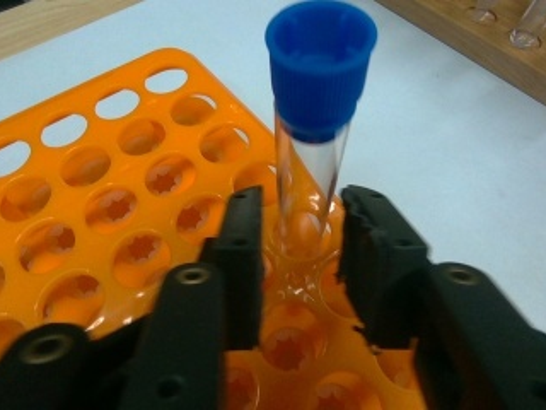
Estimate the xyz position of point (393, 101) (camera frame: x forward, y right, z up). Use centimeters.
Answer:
(21.2, 6.9, 5.9)

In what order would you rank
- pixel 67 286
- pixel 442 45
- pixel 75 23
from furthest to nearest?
pixel 75 23, pixel 442 45, pixel 67 286

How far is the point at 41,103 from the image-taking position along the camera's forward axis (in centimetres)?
14.8

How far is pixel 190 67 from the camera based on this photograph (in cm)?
15.8

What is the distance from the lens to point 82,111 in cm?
14.6

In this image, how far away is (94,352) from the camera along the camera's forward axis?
0.197ft

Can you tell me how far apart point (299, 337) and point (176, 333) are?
0.181ft

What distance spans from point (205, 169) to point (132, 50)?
15.8 centimetres

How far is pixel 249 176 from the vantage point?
0.431 feet

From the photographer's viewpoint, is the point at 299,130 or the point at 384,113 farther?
the point at 384,113

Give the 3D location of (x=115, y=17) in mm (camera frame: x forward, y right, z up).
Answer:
(259, -111, 132)

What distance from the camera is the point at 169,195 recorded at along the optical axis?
126 mm

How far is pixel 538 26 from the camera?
0.680ft

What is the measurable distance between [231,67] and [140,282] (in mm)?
161

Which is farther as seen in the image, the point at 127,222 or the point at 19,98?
the point at 19,98

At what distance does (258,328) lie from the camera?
0.253ft

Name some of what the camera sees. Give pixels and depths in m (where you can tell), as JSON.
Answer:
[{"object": "glossy orange plastic rack", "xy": [45, 222], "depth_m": 0.120}, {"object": "clear glass tube", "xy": [307, 185]}]

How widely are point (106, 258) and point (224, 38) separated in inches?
7.23
